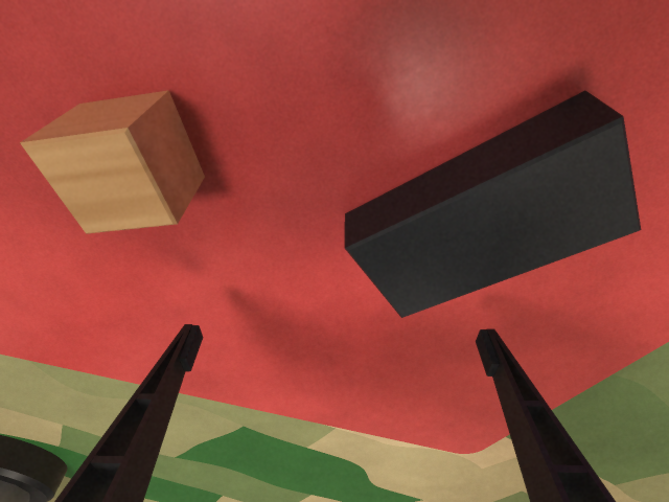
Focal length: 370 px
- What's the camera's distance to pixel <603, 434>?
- Maybe 22.4 cm.
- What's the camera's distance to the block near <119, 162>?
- Maybe 8.5 cm.
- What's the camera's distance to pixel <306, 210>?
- Maybe 12.4 cm.
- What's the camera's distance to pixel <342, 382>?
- Maybe 19.3 cm.
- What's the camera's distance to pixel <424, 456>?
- Maybe 25.3 cm.
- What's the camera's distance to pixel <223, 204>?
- Maybe 12.3 cm.
